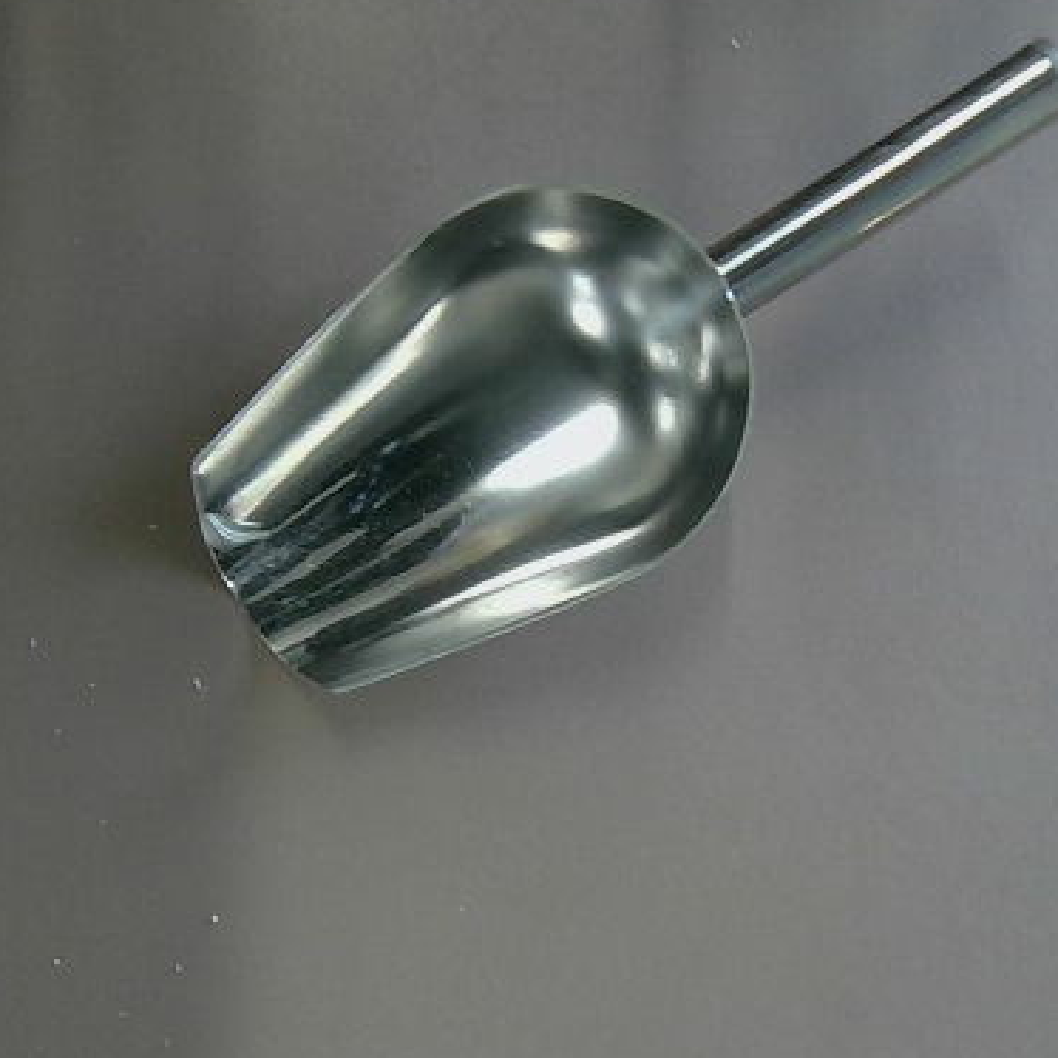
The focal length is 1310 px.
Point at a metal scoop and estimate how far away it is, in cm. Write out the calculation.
Location: (492, 438)
Edge pixels: (525, 191), (742, 437)
Span in pixels = sqrt((742 - 525)**2 + (437 - 191)**2) = 328 px
True span ~ 7.9 cm
Distance = focal length * true span / span in pixels = 1310 * 7.9 / 328 = 31.6 cm
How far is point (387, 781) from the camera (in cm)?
35.3
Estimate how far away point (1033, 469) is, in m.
0.363
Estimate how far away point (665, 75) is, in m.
0.356
